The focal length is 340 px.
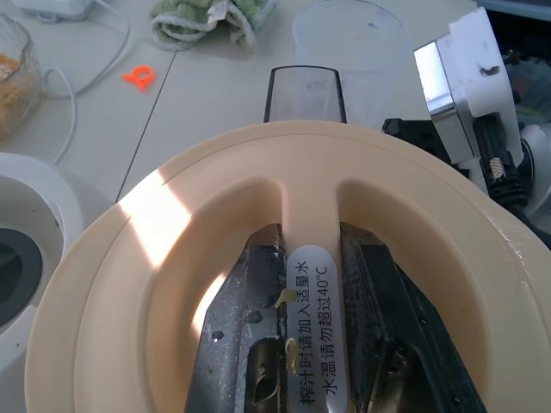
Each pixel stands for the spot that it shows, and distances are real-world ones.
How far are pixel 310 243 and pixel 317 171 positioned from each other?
2.4cm

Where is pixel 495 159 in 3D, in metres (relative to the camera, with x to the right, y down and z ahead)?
(0.082, -0.018, 0.127)

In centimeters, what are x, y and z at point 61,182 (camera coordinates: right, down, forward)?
(-9.5, -1.1, 14.6)

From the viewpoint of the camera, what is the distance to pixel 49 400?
7.1cm

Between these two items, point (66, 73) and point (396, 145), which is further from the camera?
point (66, 73)

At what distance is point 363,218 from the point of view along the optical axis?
0.11 meters

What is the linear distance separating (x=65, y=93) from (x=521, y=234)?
16.87 inches

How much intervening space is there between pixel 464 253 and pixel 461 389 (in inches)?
1.77

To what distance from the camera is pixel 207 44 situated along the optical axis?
416mm

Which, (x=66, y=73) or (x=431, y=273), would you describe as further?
(x=66, y=73)

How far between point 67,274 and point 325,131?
0.283 feet

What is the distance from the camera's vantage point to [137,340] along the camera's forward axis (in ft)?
0.26

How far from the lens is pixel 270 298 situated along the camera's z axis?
6.5 centimetres

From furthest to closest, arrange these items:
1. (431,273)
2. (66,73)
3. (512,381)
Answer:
1. (66,73)
2. (431,273)
3. (512,381)

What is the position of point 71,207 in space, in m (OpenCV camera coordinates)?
(-0.087, 0.000, 0.140)

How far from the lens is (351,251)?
0.08 m

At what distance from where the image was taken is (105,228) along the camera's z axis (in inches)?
3.76

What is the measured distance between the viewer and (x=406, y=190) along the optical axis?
101 mm

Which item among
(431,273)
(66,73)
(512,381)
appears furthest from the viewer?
(66,73)

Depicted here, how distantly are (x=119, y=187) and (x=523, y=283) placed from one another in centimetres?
32.2

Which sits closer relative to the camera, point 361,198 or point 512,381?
point 512,381

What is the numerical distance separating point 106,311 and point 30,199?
98 millimetres

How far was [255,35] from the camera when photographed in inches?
16.84
